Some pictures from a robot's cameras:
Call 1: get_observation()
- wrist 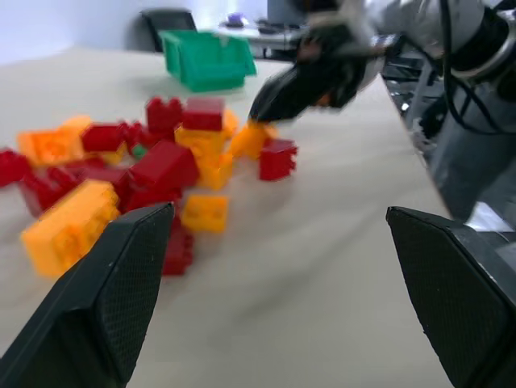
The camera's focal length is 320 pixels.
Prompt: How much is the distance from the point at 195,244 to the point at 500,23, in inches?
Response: 13.2 inches

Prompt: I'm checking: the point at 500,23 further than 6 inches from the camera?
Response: yes

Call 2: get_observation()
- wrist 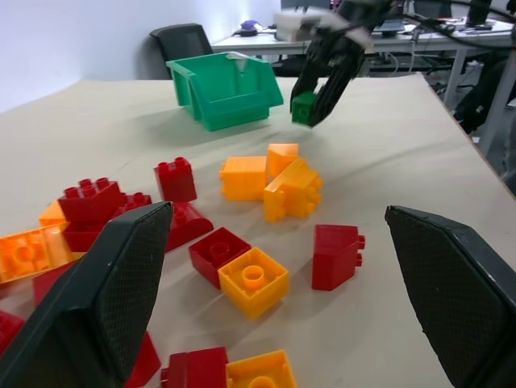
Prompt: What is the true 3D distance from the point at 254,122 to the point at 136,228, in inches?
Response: 16.2 inches

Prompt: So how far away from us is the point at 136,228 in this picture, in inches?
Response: 2.9 inches

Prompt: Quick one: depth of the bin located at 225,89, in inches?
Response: 21.9 inches

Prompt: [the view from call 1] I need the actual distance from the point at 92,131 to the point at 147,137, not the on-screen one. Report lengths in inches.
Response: 1.9 inches

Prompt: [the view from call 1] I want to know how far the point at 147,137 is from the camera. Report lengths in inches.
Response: 11.6 inches

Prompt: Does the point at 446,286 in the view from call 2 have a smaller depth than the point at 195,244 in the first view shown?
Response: yes

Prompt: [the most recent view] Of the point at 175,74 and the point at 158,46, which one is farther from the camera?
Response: the point at 158,46

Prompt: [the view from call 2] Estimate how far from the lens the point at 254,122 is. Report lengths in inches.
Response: 18.5 inches

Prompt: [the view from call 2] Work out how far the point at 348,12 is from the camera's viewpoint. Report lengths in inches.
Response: 12.6 inches

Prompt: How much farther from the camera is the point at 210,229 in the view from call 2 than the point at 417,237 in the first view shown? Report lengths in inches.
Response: 6.8 inches

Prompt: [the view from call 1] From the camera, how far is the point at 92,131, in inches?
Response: 11.3 inches

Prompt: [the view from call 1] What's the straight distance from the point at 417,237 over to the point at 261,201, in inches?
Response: 7.7 inches

